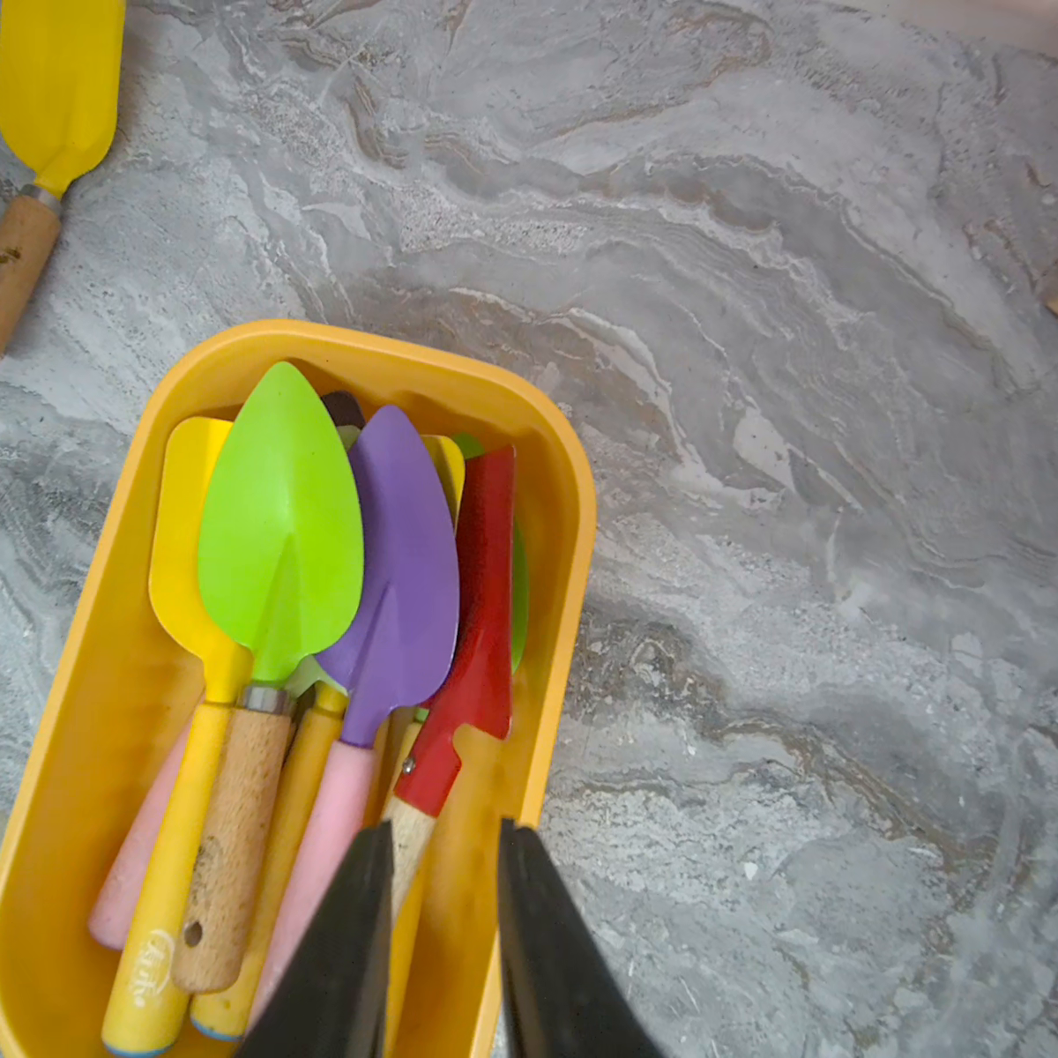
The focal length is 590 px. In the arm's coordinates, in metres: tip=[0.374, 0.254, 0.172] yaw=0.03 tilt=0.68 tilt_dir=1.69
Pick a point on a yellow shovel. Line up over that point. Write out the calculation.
Yellow shovel: pixel (58, 38)
Going straight down, the gripper lands at: (482, 740)
Offset right in the picture ≈ -0.211 m
Offset up in the picture ≈ 0.315 m
Picture right, in the arm's axes = (cos(yaw), sin(yaw)) = (cos(0.03), sin(0.03)) = (1.000, 0.030)
Picture up, in the arm's axes = (-sin(yaw), cos(yaw)) = (-0.030, 1.000)
Move = offset right · picture right + offset up · picture up = -0.211 · (1.000, 0.030) + 0.315 · (-0.030, 1.000) = (-0.220, 0.309) m
Target = tip + move = (0.374, 0.254) + (-0.220, 0.309) = (0.154, 0.563) m
Distance to move = √((-0.220)² + 0.309²) = 0.379 m
Lined up to begin with (within 0.02 m)? 0.379 ≥ 0.02, so no
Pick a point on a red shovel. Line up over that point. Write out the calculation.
Red shovel: pixel (476, 703)
Going straight down, the gripper lands at: (482, 740)
Offset right in the picture ≈ -0.001 m
Offset up in the picture ≈ 0.016 m
Picture right, in the arm's axes = (cos(yaw), sin(yaw)) = (cos(0.03), sin(0.03)) = (1.000, 0.030)
Picture up, in the arm's axes = (-sin(yaw), cos(yaw)) = (-0.030, 1.000)
Move = offset right · picture right + offset up · picture up = -0.001 · (1.000, 0.030) + 0.016 · (-0.030, 1.000) = (-0.001, 0.016) m
Target = tip + move = (0.374, 0.254) + (-0.001, 0.016) = (0.373, 0.270) m
Distance to move = √((-0.001)² + 0.016²) = 0.016 m
Lined up to begin with (within 0.02 m)? 0.016 < 0.02, so yes
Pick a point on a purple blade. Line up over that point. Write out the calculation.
Purple blade: pixel (388, 663)
Going straight down, the gripper lands at: (482, 740)
Offset right in the picture ≈ -0.032 m
Offset up in the picture ≈ 0.029 m
Picture right, in the arm's axes = (cos(yaw), sin(yaw)) = (cos(0.03), sin(0.03)) = (1.000, 0.030)
Picture up, in the arm's axes = (-sin(yaw), cos(yaw)) = (-0.030, 1.000)
Move = offset right · picture right + offset up · picture up = -0.032 · (1.000, 0.030) + 0.029 · (-0.030, 1.000) = (-0.033, 0.028) m
Target = tip + move = (0.374, 0.254) + (-0.033, 0.028) = (0.341, 0.282) m
Distance to move = √((-0.033)² + 0.028²) = 0.043 m
Lined up to begin with (within 0.02 m)? 0.043 ≥ 0.02, so no
